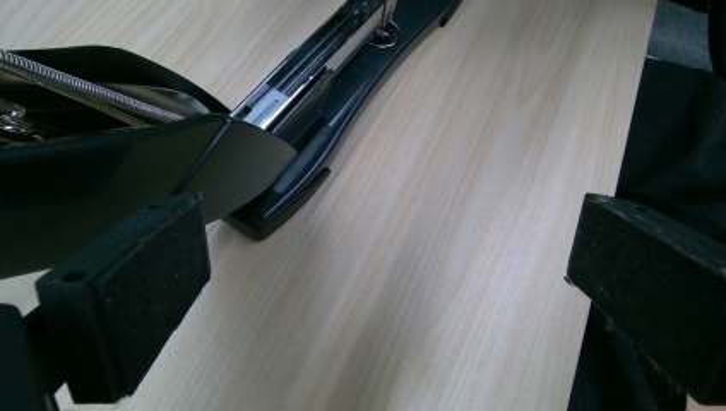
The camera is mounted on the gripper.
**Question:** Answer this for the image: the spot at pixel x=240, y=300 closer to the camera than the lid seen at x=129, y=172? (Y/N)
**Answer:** N

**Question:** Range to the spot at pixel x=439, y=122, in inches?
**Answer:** Approx. 8.4 in

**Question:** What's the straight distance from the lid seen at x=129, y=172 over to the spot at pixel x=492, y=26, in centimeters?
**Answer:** Approx. 24.3 cm

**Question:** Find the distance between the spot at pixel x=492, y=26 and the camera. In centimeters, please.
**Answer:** Approx. 24.7 cm

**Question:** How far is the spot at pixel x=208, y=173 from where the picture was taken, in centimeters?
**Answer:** Approx. 11.1 cm

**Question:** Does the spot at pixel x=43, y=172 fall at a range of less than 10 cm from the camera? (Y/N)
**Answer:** Y

